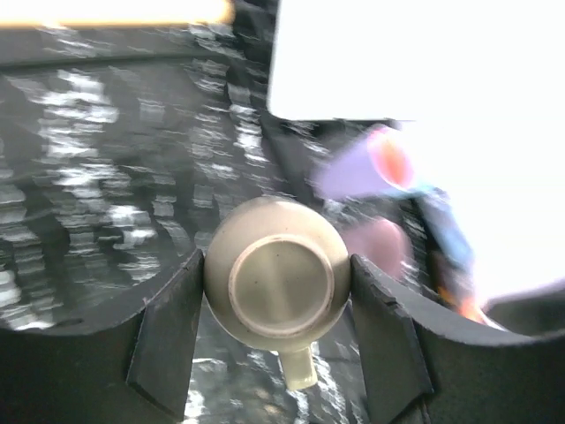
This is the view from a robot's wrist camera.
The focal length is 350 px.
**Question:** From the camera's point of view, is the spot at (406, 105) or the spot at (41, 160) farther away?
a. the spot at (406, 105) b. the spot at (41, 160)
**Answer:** a.

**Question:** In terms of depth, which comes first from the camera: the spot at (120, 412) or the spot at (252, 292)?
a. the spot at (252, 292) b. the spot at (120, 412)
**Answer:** b.

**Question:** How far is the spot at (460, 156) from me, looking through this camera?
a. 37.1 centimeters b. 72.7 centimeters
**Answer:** b.

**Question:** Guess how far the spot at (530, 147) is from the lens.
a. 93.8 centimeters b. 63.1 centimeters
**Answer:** b.

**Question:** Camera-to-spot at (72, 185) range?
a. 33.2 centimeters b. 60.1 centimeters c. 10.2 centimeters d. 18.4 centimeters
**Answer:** a.

